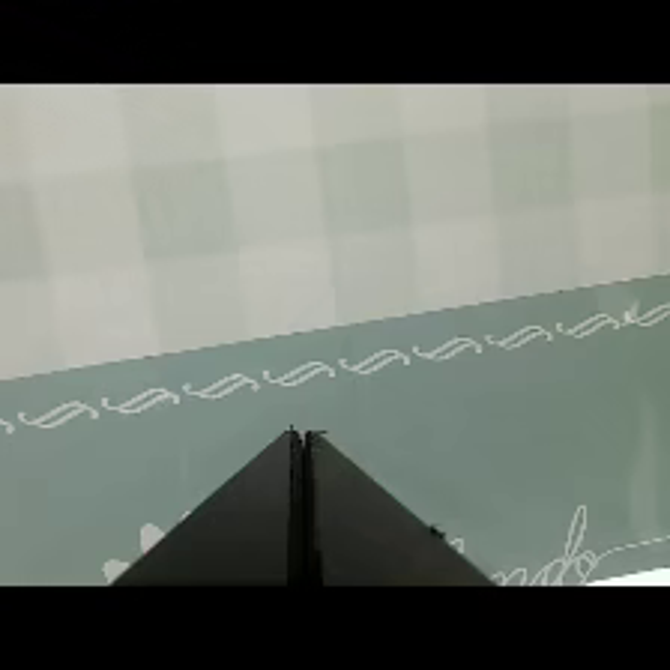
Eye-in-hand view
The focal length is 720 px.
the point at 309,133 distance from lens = 30.5 cm
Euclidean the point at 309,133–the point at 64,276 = 11.9 cm
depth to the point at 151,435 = 31.1 cm
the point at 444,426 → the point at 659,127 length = 17.1 cm
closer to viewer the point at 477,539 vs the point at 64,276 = The point at 64,276
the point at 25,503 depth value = 30.4 cm
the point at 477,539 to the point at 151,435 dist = 16.2 cm
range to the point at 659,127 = 33.2 cm
